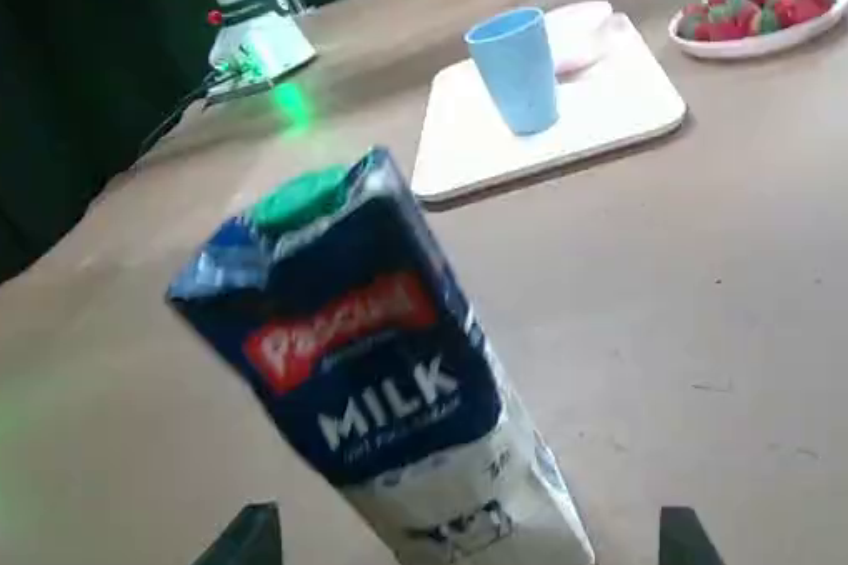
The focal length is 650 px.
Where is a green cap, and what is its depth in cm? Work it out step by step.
Pixel: (314, 195)
Edge pixels: (254, 222), (342, 182)
Size in pixels = √((342 - 254)² + (222 - 182)²) = 97 px
Actual size ≈ 3.0 cm
Distance from the camera = focal length × actual size / size in pixels = 650 × 3.0 / 97 = 20.1 cm
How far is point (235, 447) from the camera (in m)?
0.418
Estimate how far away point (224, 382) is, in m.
0.481
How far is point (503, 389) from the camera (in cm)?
22.8
